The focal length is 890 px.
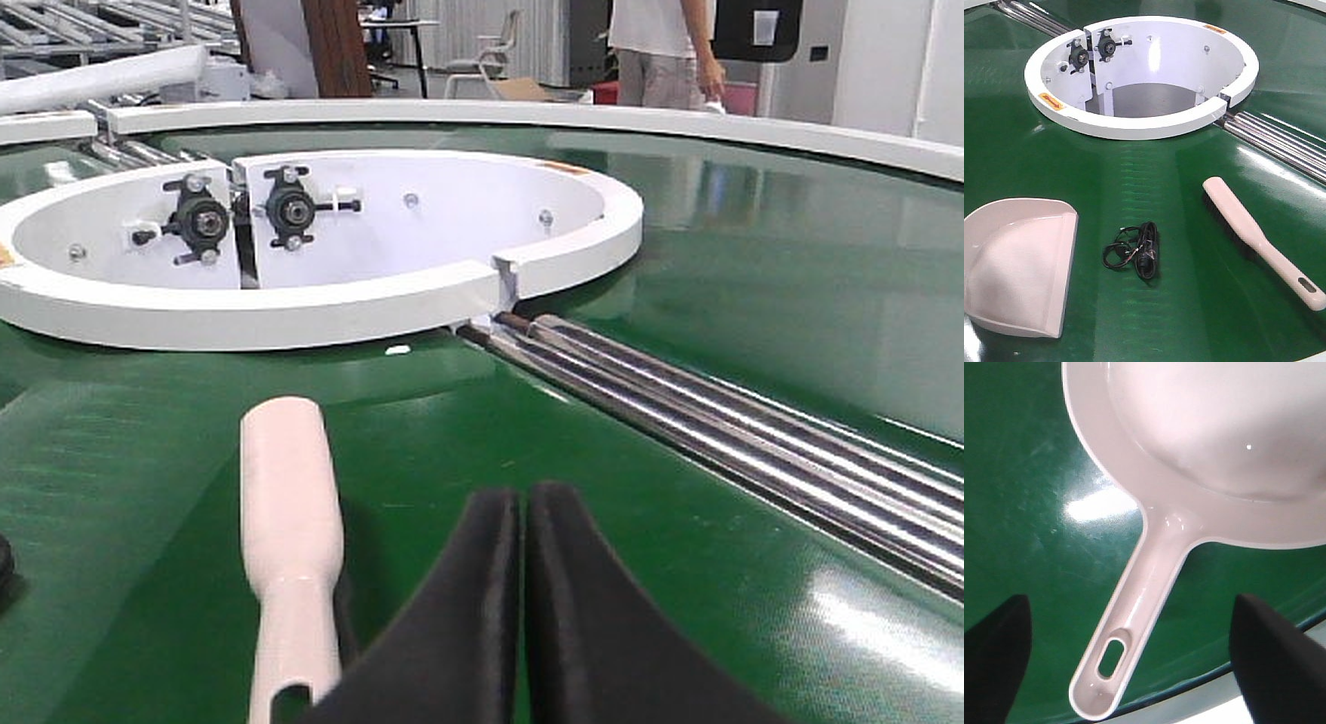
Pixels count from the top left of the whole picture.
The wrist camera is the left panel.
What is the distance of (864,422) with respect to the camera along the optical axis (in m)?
0.55

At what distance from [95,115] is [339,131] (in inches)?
15.65

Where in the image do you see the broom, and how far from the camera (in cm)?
(290, 537), 33.7 cm

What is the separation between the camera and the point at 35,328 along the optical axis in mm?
668

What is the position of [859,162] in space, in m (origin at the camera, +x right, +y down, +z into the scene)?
(0.559, -0.296, 1.299)

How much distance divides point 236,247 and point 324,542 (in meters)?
0.84

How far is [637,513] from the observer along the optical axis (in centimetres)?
45.2

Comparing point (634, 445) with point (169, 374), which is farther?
point (169, 374)

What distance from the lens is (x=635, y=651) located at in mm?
80

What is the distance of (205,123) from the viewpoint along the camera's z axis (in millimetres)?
1574

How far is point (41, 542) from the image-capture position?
1.444 ft

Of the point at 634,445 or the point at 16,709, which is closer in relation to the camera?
the point at 16,709

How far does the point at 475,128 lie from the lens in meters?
1.62

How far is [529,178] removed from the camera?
108.9 cm

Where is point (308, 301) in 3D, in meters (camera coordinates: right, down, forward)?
(-0.122, -0.043, 0.635)

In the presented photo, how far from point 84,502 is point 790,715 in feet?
1.15

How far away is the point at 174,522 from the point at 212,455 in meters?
0.06
